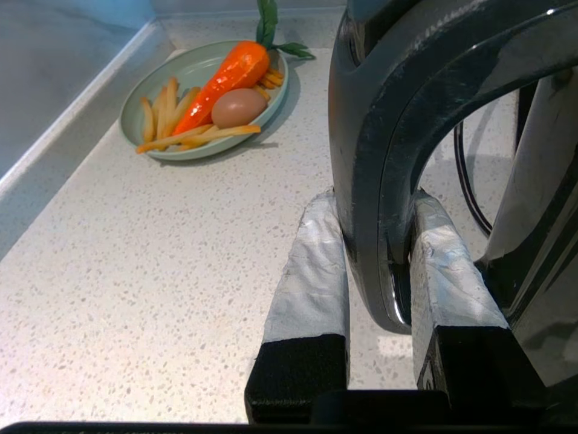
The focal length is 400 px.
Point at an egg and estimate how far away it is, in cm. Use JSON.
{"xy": [239, 106], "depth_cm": 39.7}
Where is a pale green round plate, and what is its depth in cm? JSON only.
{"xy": [193, 65], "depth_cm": 49.6}
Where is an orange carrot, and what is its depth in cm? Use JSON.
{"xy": [244, 65], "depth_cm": 43.1}
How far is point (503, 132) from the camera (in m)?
0.372
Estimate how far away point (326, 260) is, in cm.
10.0
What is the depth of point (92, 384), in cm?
29.6
